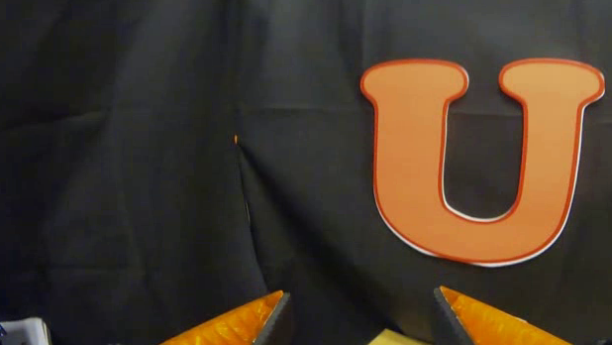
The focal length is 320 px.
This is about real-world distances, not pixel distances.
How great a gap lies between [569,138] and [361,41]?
30.2 cm

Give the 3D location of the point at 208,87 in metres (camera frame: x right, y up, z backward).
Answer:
(-0.180, 0.167, -0.532)

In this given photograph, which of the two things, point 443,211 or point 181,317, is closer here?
point 443,211

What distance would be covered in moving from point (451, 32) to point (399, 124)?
14.7 centimetres

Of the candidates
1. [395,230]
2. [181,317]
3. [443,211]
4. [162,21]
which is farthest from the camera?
[181,317]

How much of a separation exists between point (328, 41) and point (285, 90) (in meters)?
0.111

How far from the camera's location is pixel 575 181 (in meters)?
0.237

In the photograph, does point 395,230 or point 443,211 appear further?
point 395,230

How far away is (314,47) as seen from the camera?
1.467 feet

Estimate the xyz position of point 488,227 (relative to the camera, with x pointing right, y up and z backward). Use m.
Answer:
(0.205, -0.074, -0.312)

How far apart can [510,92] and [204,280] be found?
623 mm

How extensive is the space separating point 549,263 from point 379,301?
0.889 ft

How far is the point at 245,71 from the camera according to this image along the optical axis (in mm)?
532

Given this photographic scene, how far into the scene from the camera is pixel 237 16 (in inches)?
20.49

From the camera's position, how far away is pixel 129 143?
48.8 cm

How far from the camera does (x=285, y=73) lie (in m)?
0.482

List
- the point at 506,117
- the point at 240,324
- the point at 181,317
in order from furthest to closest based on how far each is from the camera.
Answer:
the point at 181,317
the point at 506,117
the point at 240,324

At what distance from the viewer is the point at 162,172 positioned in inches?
20.55

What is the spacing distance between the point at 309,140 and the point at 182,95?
247 millimetres

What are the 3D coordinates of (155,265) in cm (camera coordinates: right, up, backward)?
(-29.6, -19.9, -53.9)

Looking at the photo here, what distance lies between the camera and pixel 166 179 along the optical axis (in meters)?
0.527

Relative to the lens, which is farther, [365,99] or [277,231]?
[277,231]

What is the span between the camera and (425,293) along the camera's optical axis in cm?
38.6
